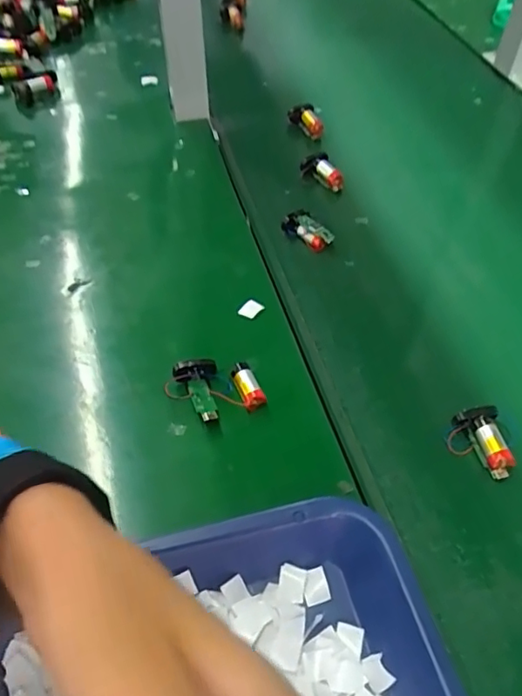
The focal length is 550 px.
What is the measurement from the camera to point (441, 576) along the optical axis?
34.6 centimetres

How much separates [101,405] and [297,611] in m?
0.202

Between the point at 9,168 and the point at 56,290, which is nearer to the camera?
the point at 56,290

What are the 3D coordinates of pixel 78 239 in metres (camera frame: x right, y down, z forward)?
(-0.171, -0.101, 0.520)

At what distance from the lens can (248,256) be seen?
52.0 centimetres

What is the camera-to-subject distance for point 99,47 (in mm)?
795

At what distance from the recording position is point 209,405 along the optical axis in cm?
40.5

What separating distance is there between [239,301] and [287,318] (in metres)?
0.045

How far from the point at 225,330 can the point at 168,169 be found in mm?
258

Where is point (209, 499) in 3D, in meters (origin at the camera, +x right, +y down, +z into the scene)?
(-0.035, 0.104, 0.373)

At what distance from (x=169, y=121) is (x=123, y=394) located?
419 millimetres

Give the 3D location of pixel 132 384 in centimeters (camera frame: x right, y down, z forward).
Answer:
(-10.0, 2.9, 42.5)

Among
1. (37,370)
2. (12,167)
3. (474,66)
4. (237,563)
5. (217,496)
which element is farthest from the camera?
(474,66)

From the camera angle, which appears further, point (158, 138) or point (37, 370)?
point (158, 138)

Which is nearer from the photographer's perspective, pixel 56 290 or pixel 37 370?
pixel 37 370

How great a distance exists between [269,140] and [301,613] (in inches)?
20.89

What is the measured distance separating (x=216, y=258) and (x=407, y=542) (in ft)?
0.966

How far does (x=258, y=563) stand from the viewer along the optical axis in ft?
1.069

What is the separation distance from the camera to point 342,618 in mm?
318

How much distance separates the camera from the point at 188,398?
0.410 m

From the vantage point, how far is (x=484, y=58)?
791 millimetres

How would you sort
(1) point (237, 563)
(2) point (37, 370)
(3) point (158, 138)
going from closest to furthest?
(1) point (237, 563) < (2) point (37, 370) < (3) point (158, 138)

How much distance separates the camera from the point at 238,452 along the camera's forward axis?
0.395m
